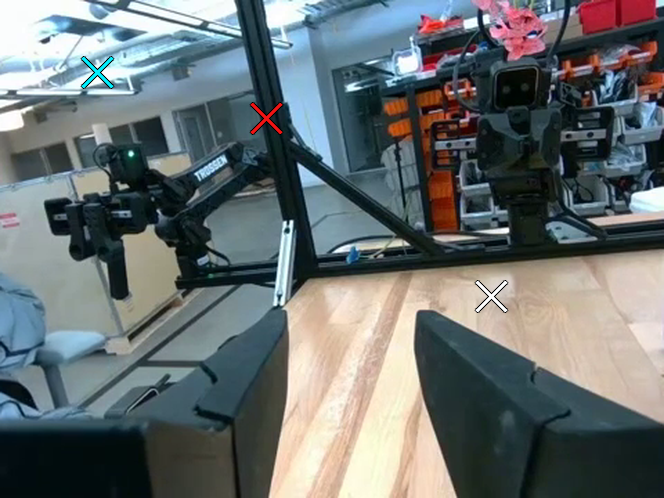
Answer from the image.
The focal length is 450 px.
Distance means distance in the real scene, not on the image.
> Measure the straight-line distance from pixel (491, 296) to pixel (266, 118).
In the real scene, pixel (491, 296) and pixel (266, 118) are separated by 0.43m, point to point.
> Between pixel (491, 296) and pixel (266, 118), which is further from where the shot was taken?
Of pixel (266, 118) and pixel (491, 296), the camera is farther from pixel (266, 118).
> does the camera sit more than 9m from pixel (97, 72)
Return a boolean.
false
